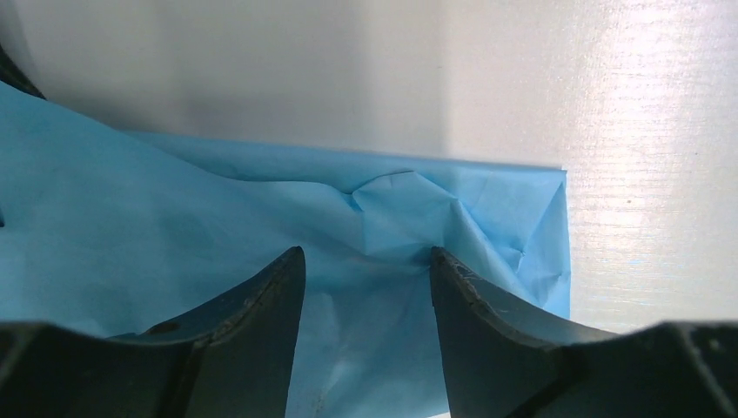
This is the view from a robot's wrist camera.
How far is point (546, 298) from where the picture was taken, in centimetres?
14.3
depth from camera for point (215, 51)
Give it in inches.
5.2
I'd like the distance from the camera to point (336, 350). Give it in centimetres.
16.0
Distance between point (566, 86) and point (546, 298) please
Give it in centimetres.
7.8
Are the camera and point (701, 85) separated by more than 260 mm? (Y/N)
N
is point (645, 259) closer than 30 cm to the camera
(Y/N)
Y
